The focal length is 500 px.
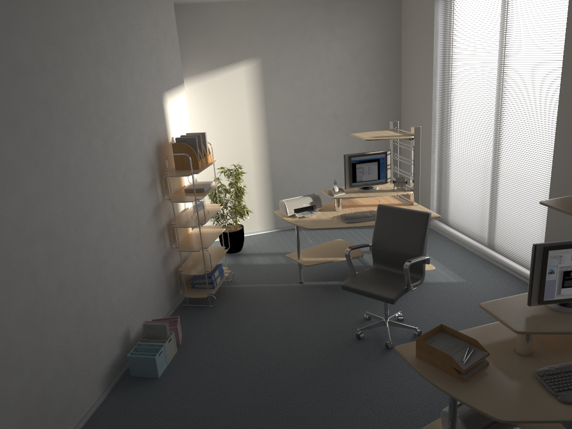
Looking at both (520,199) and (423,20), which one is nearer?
(520,199)

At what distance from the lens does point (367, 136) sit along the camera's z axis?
17.1 feet

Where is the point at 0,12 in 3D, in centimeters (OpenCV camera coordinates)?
(-162, -115, 281)

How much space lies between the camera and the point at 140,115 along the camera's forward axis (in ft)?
14.3

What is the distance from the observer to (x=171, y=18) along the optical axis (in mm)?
5014

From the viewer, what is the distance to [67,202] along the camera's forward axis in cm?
338

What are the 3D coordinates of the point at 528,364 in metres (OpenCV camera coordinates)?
(1.29, 0.80, 2.63)

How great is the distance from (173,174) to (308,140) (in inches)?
101

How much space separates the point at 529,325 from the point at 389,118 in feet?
15.3

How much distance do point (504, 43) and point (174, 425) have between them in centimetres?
454

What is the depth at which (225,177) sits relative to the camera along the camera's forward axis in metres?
6.28

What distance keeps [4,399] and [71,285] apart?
831 mm

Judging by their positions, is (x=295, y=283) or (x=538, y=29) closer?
(x=538, y=29)

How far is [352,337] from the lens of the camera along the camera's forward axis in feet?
14.1

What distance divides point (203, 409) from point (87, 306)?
1121 millimetres

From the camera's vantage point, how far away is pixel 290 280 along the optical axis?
544 centimetres

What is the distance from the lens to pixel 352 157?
17.1ft

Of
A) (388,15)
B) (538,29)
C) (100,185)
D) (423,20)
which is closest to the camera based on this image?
(100,185)

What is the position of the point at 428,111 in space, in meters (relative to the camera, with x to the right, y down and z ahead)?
(1.81, -1.31, 6.28)

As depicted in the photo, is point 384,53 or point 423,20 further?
point 384,53

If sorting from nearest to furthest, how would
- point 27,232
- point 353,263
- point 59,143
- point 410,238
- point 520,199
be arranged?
point 27,232 < point 59,143 < point 410,238 < point 520,199 < point 353,263

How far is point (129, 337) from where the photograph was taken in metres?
4.18

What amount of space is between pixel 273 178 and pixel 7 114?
4143mm
